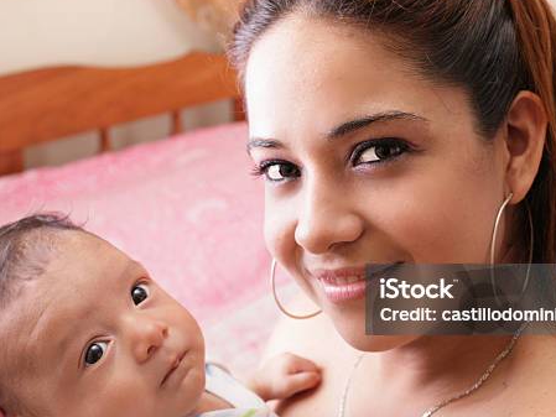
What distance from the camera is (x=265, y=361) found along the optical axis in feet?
3.43

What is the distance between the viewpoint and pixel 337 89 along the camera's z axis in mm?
694

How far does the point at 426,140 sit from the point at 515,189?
10 cm

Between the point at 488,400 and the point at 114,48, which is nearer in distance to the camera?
the point at 488,400

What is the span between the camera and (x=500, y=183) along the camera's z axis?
2.47 feet

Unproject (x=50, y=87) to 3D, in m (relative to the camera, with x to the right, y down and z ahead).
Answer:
(-0.42, -0.22, 1.84)

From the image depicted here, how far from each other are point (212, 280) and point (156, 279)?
0.30 ft

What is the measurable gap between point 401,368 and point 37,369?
0.34 meters

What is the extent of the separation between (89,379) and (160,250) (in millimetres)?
891

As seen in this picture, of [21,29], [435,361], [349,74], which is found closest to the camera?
[349,74]

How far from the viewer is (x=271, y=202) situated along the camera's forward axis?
77 centimetres

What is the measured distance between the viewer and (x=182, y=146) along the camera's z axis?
1.91m

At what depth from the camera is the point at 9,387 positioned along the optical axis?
2.32 feet

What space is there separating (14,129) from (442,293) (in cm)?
125

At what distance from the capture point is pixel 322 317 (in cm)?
104

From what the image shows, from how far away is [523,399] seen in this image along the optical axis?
2.50 ft

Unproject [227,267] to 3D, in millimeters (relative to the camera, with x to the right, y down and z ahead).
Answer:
(-82, 96, 1615)

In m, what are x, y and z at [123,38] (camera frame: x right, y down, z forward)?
(-0.30, -0.33, 1.98)

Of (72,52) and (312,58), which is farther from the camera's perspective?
(72,52)

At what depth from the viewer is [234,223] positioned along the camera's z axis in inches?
66.8

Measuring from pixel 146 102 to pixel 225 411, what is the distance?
1214 mm

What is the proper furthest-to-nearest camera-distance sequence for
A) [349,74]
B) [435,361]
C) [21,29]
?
[21,29]
[435,361]
[349,74]
